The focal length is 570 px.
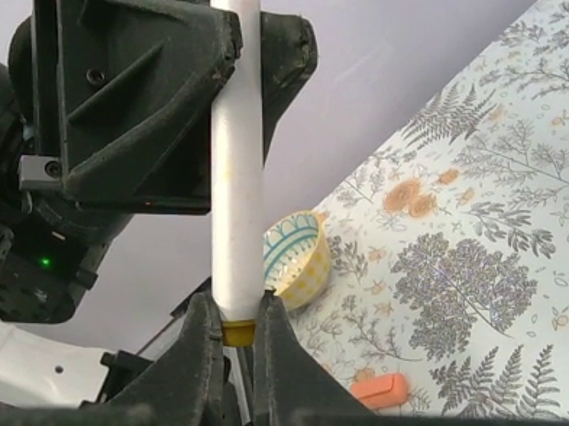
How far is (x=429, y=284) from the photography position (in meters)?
0.492

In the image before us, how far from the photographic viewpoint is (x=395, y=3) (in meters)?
0.689

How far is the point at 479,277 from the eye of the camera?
458 millimetres

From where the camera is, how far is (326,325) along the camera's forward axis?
1.815 ft

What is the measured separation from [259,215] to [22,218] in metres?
0.196

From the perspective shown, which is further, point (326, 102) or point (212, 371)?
point (326, 102)

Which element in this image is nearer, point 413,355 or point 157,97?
point 157,97

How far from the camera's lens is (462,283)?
1.531 feet

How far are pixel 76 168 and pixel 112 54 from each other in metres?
0.045

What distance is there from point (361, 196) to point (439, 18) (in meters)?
0.239

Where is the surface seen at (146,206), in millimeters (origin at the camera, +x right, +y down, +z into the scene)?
(-47, -2, 190)

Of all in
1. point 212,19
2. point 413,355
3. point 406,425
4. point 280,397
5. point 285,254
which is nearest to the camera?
point 406,425

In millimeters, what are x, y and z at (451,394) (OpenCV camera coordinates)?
(117, 128, 403)

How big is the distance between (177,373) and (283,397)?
0.065 ft

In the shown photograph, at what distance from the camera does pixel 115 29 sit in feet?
0.597

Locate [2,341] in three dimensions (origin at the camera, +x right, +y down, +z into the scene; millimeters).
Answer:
(-226, 102, 436)

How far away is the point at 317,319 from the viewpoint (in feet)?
1.863

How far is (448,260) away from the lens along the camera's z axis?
497mm

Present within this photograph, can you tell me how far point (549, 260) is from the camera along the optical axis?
0.422 meters

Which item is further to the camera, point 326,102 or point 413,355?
point 326,102

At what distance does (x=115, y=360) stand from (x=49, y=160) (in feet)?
1.037

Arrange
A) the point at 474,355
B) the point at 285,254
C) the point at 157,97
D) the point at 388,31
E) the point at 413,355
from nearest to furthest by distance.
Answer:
the point at 157,97 → the point at 474,355 → the point at 413,355 → the point at 285,254 → the point at 388,31
